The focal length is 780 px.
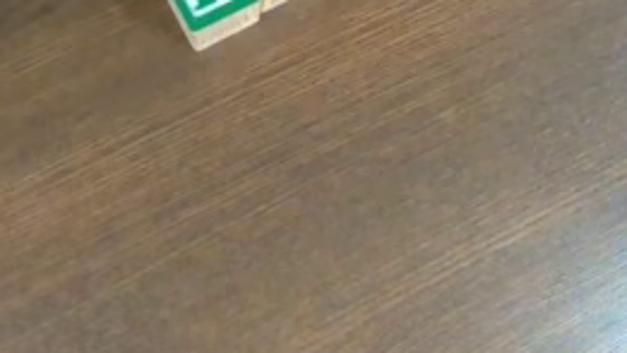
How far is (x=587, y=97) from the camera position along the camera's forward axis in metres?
0.33

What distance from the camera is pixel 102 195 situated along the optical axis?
0.31 m

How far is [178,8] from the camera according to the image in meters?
0.28

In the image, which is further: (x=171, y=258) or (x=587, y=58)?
(x=587, y=58)

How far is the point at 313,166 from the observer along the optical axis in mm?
316

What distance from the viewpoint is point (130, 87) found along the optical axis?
0.31m

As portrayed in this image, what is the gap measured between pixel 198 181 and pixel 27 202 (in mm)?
66

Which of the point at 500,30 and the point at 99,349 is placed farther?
the point at 500,30

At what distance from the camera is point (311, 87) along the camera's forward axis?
1.043 ft

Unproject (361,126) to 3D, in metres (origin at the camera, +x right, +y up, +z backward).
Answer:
(0.019, 0.021, -0.319)

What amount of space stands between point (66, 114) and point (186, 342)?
0.330 feet

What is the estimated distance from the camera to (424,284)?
1.043ft

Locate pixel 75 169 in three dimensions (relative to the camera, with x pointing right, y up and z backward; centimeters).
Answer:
(-9.3, 0.3, -30.7)

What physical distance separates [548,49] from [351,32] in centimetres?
8.5

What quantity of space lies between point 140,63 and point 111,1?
0.03 metres

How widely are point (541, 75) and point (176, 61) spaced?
152 mm

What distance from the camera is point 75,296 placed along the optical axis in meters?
0.30

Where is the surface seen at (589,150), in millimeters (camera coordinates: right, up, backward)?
(115, 11, -328)

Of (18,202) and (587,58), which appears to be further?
(587,58)

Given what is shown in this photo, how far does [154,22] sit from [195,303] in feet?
0.37

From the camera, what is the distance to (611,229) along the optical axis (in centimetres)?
32.7
